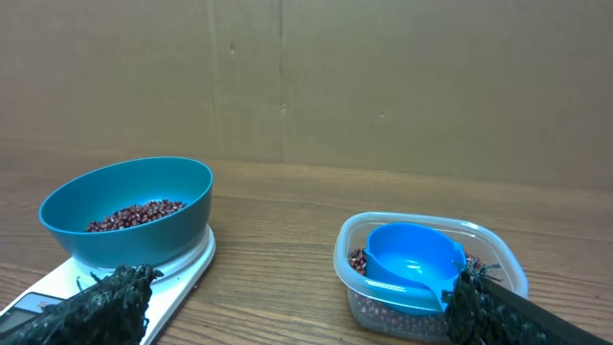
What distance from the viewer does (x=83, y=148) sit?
0.75m

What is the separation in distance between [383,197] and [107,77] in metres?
0.64

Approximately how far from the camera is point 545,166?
0.56 meters

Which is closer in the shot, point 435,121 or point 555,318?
point 555,318

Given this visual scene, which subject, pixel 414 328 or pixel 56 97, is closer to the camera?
pixel 414 328

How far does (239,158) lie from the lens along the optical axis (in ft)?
2.25

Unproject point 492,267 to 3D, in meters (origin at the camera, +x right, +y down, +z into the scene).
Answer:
(0.182, 0.094, 0.297)

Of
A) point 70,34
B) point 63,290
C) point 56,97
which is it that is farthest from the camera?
point 56,97

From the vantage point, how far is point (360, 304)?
0.27 metres

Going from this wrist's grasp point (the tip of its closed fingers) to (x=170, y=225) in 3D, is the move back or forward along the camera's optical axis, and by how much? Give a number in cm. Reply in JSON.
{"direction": "forward", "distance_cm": 19.7}

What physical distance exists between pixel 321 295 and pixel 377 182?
0.30 meters

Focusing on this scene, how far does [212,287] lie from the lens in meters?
0.34

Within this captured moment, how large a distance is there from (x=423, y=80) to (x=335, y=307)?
1.368 ft

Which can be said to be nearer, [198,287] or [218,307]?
[218,307]

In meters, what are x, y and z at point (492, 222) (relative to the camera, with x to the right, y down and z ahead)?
(0.280, 0.077, 0.456)

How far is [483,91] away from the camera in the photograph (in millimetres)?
533

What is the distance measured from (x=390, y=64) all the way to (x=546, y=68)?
24.7 cm

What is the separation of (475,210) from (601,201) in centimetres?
22.1

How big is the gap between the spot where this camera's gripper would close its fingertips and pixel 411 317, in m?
0.20

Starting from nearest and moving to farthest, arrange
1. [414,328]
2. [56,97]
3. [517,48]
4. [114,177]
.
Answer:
[414,328], [114,177], [517,48], [56,97]

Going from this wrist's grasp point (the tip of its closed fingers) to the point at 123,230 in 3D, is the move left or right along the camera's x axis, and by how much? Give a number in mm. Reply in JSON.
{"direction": "left", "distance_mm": 156}

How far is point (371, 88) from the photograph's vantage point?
571mm

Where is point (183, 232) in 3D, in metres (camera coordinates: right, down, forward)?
(-0.121, 0.062, 0.311)

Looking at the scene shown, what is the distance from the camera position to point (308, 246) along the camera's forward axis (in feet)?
1.34

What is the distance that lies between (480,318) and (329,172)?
1.771 ft

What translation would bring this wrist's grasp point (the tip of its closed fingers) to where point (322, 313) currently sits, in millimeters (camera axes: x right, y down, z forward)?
(19, 109, 217)

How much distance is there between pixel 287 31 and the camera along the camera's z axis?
1.848 ft
